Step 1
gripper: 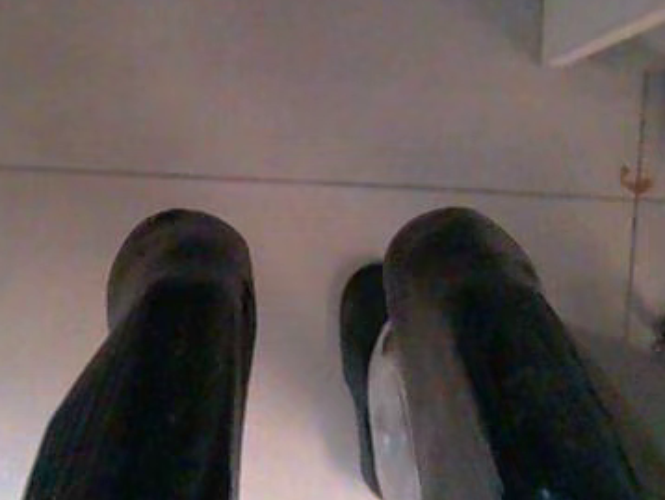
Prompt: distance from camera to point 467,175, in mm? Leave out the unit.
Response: 617

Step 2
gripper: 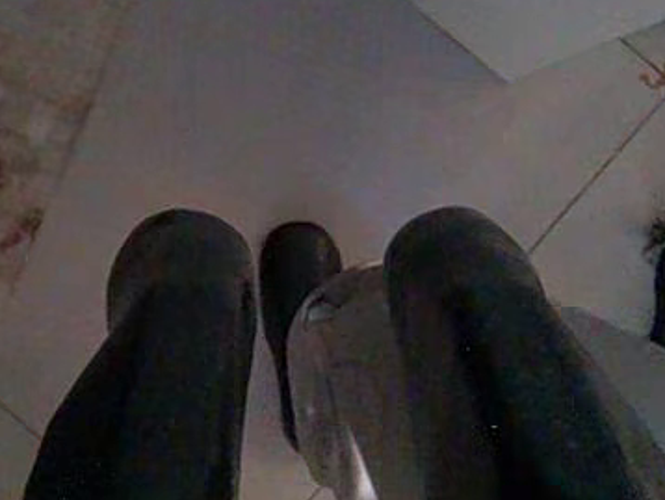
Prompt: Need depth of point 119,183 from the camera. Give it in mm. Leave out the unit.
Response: 613

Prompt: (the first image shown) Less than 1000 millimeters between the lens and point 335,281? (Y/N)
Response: Y

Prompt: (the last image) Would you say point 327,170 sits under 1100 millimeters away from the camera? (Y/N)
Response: Y

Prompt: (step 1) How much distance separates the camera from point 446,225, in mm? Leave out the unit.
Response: 101

